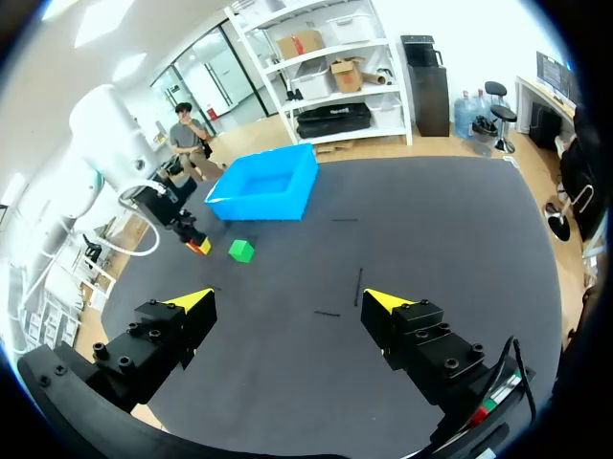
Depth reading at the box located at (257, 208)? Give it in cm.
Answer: 39.1 cm
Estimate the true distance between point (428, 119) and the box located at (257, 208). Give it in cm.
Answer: 183.6 cm
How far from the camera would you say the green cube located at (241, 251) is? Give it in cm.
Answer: 35.0 cm
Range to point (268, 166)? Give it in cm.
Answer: 50.1 cm
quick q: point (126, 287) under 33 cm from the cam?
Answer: No
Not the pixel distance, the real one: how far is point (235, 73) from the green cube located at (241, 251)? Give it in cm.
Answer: 391.9 cm
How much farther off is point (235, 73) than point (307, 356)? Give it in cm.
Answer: 265.5 cm
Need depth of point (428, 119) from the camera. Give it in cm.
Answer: 135.7 cm
